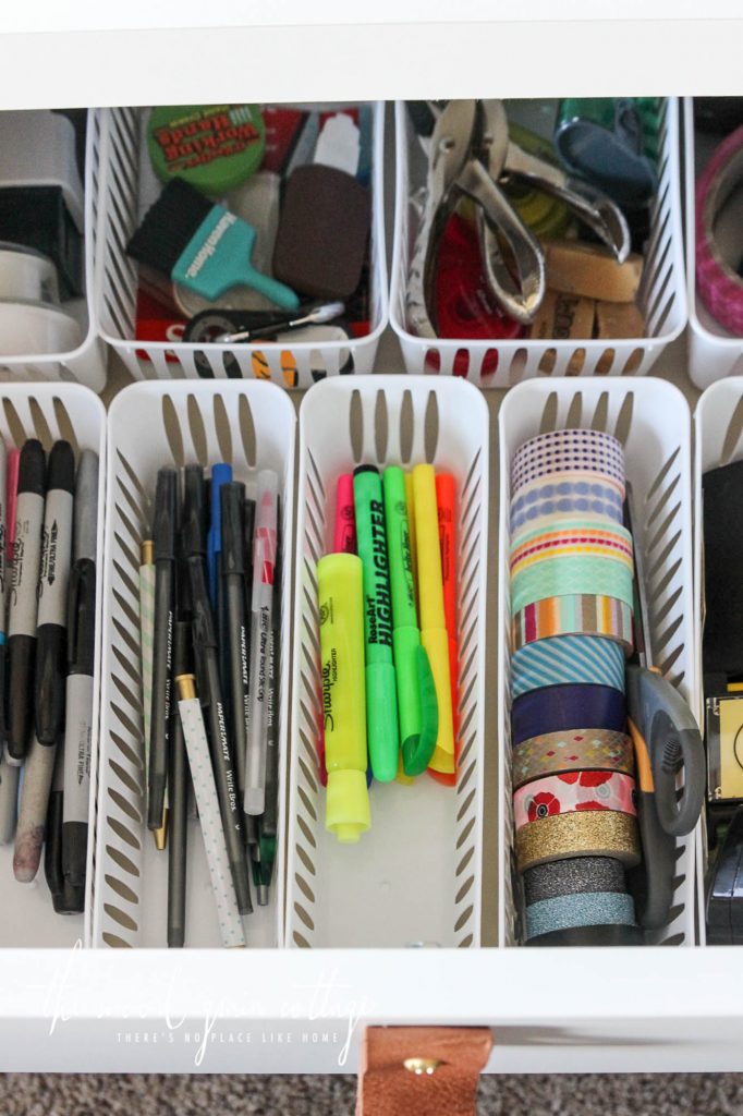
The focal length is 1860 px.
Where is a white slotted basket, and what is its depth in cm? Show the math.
Pixel: (425, 814)
Edge pixels: (385, 943), (393, 376)
Size in pixels = √((393 − 385)² + (943 − 376)²) = 567 px
Physical size ≈ 23.4 cm
Distance = focal length × physical size / size in pixels = 1860 × 23.4 / 567 = 76.8 cm
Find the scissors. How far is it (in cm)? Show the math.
Pixel: (659, 761)
Edge pixels: (630, 486), (666, 922)
Size in pixels = √((666 − 630)² + (922 − 486)²) = 437 px
Physical size ≈ 16.6 cm
Distance = focal length × physical size / size in pixels = 1860 × 16.6 / 437 = 70.7 cm
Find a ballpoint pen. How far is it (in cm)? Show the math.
Pixel: (217, 713)
Edge pixels: (186, 516), (243, 911)
Size in pixels = √((243 − 186)² + (911 − 516)²) = 399 px
Physical size ≈ 16.0 cm
Distance = focal length × physical size / size in pixels = 1860 × 16.0 / 399 = 74.6 cm
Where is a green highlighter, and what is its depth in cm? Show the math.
Pixel: (376, 623)
Edge pixels: (367, 465), (387, 780)
Size in pixels = √((387 − 367)² + (780 − 465)²) = 316 px
Physical size ≈ 13.0 cm
Distance = focal length × physical size / size in pixels = 1860 × 13.0 / 316 = 76.5 cm
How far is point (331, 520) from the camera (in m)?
0.813
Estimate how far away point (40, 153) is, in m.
0.815
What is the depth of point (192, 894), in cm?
75.7
